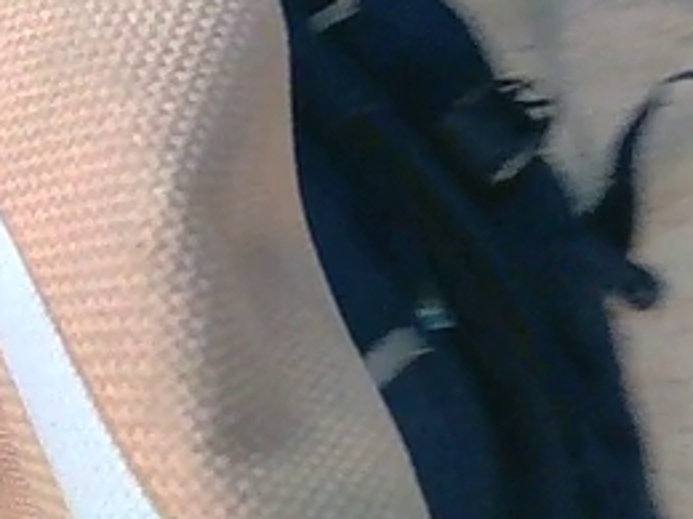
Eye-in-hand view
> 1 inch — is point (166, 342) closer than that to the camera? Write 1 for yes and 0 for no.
0
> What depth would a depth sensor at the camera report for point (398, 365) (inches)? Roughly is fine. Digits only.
11
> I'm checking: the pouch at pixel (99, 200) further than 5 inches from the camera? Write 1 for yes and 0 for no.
0
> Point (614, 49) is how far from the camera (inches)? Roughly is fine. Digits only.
16
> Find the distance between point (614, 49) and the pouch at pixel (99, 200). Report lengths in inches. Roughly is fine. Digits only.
14
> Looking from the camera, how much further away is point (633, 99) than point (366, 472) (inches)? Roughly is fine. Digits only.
13
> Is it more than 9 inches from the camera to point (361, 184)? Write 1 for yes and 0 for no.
1
